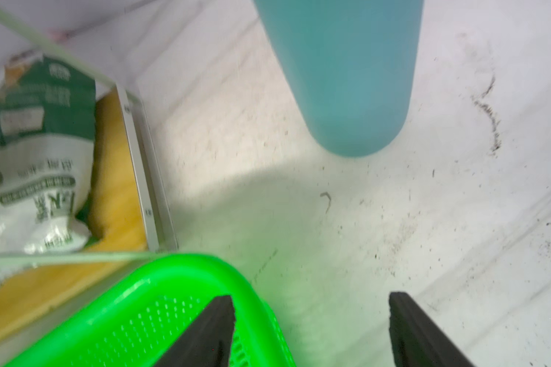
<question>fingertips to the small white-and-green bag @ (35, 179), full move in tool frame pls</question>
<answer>Left 25.8 cm, down 2.7 cm and forward 13.8 cm</answer>
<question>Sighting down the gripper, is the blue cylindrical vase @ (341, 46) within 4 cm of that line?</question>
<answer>No</answer>
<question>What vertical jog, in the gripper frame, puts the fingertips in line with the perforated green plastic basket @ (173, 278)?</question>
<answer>Down 4.1 cm</answer>
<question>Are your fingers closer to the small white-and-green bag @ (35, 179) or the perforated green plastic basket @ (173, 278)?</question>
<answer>The perforated green plastic basket</answer>
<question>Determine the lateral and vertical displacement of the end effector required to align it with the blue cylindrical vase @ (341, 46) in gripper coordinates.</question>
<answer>Right 1.4 cm and up 8.3 cm</answer>
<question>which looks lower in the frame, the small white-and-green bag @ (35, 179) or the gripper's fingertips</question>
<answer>The gripper's fingertips</answer>
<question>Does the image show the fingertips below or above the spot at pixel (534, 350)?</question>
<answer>Above</answer>
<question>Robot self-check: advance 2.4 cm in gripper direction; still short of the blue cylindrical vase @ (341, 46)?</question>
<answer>Yes</answer>
